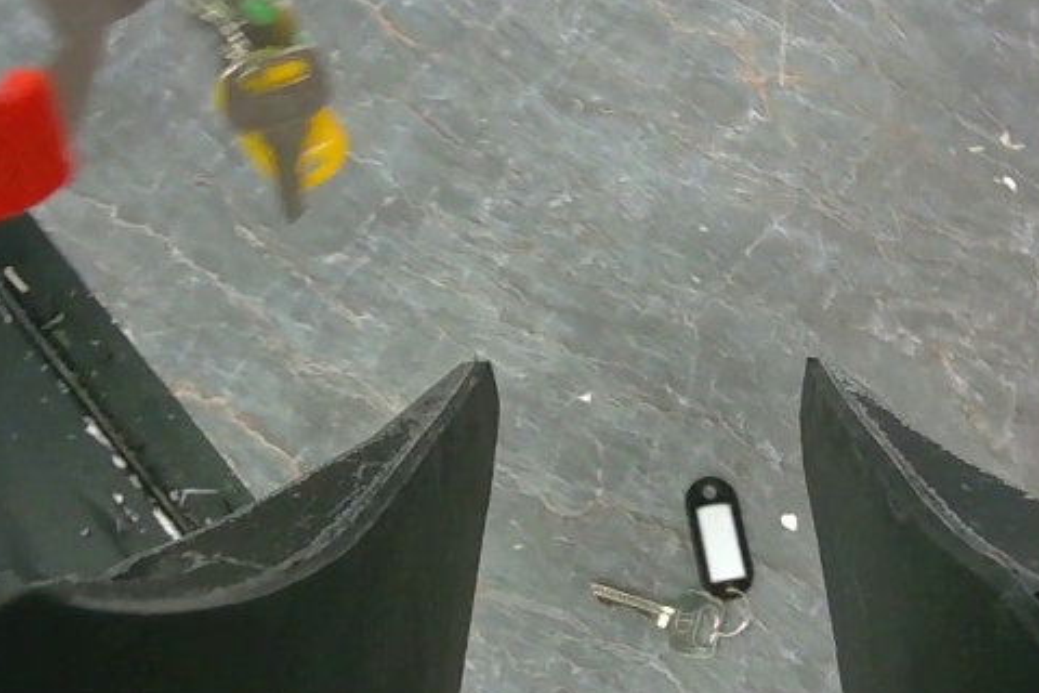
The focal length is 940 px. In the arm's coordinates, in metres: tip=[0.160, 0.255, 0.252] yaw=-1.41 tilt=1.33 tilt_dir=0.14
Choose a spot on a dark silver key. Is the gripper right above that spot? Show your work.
Dark silver key: at (665, 618)
Where the gripper would land: (607, 585)
Gap right in the picture ≈ 0.022 m
Gap up in the picture ≈ -0.013 m
Picture right, in the arm's axes = (cos(yaw), sin(yaw)) = (cos(-1.41), sin(-1.41)) = (0.160, -0.987)
Picture up, in the arm's axes = (-sin(yaw), cos(yaw)) = (0.987, 0.160)
Move = gap right × picture right + gap up × picture up = 0.022 × (0.160, -0.987) + (-0.013) × (0.987, 0.160) = (-0.009, -0.024) m
New position = tip + move = (0.160, 0.255) + (-0.009, -0.024) = (0.151, 0.231) m
Length of the move = √((-0.009)² + (-0.024)²) = 0.026 m
Lined up (within 0.02 m)? 0.026 ≥ 0.02, so no
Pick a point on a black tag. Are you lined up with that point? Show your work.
Black tag: at (717, 540)
Where the gripper would land: (607, 585)
Gap right in the picture ≈ 0.043 m
Gap up in the picture ≈ 0.017 m
Picture right, in the arm's axes = (cos(yaw), sin(yaw)) = (cos(-1.41), sin(-1.41)) = (0.160, -0.987)
Picture up, in the arm's axes = (-sin(yaw), cos(yaw)) = (0.987, 0.160)
Move = gap right × picture right + gap up × picture up = 0.043 × (0.160, -0.987) + 0.017 × (0.987, 0.160) = (0.024, -0.040) m
New position = tip + move = (0.160, 0.255) + (0.024, -0.040) = (0.184, 0.215) m
Length of the move = √(0.024² + (-0.040)²) = 0.047 m
Lined up (within 0.02 m)? 0.047 ≥ 0.02, so no
